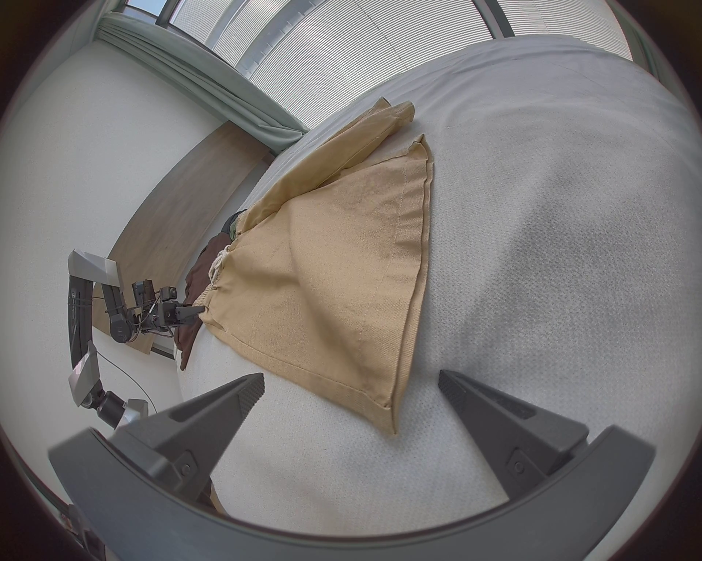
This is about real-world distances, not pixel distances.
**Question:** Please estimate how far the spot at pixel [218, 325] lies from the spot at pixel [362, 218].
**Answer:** 26.0 cm.

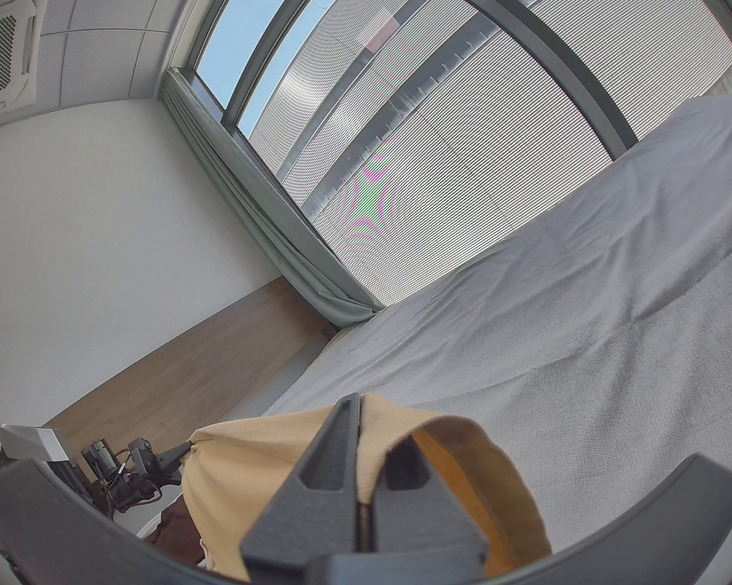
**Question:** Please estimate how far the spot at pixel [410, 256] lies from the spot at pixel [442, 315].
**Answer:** 56.0 cm.

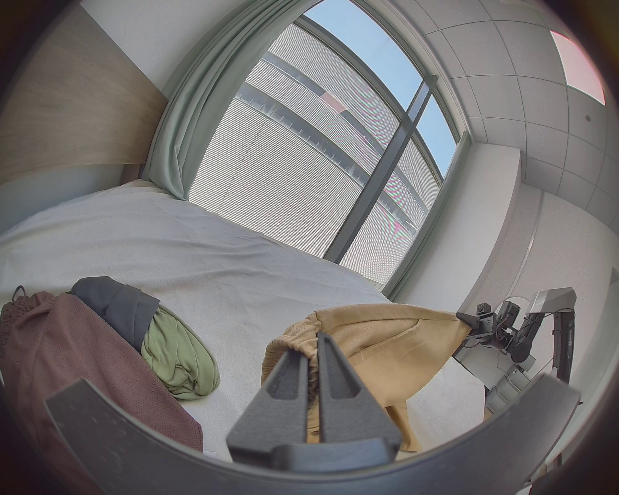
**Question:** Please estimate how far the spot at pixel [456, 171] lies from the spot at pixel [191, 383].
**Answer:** 289.2 cm.

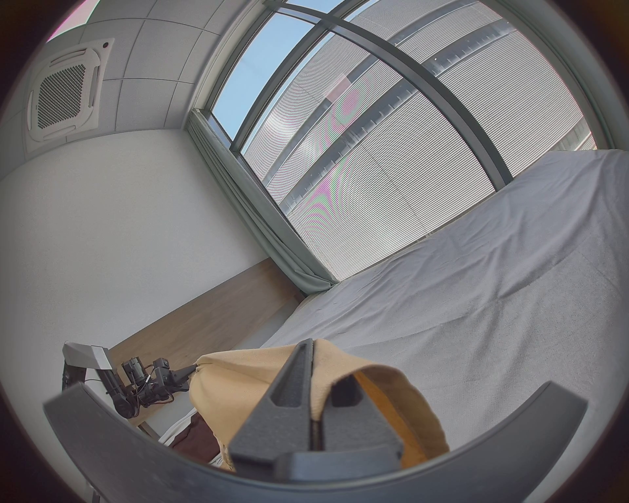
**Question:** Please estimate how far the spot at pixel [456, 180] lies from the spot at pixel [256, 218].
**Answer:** 143.4 cm.

